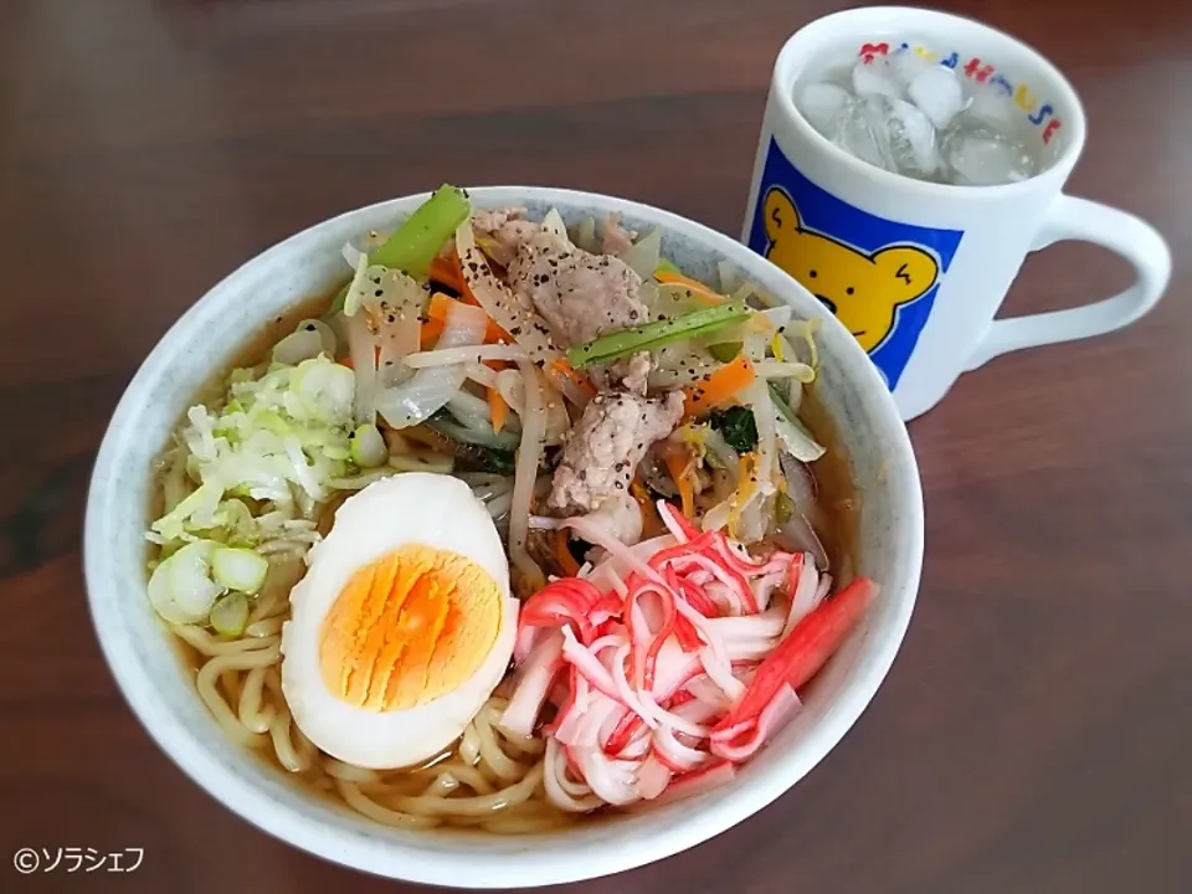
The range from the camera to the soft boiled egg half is 32.0 centimeters.
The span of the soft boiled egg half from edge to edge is 4.5 centimeters.
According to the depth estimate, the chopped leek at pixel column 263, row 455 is 33.9 centimeters from the camera.
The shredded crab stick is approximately 7.6 centimeters in width.
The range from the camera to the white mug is 34.6 centimeters.
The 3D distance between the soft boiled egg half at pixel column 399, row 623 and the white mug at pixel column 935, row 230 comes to 14.1 centimeters.
